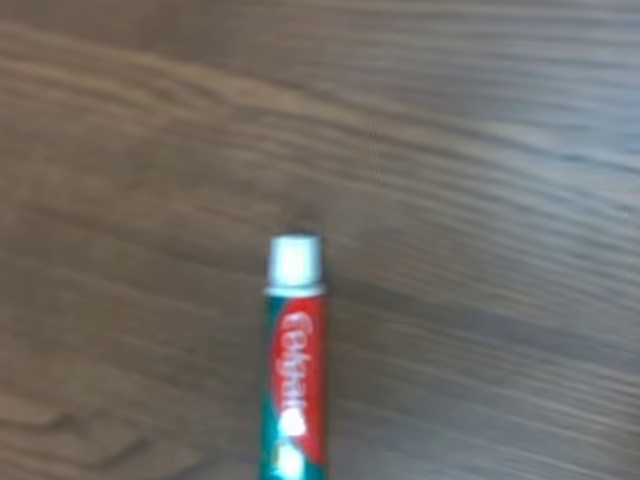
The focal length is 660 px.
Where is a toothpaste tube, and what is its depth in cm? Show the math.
Pixel: (293, 420)
Edge pixels: (263, 403), (324, 402)
Span in pixels = √((324 - 263)² + (403 - 402)²) = 61 px
Actual span ≈ 2.4 cm
Depth = focal length × actual span / span in pixels = 660 × 2.4 / 61 = 26.0 cm
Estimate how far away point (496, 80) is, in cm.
25.3
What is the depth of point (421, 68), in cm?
25.6
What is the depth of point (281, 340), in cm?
25.8
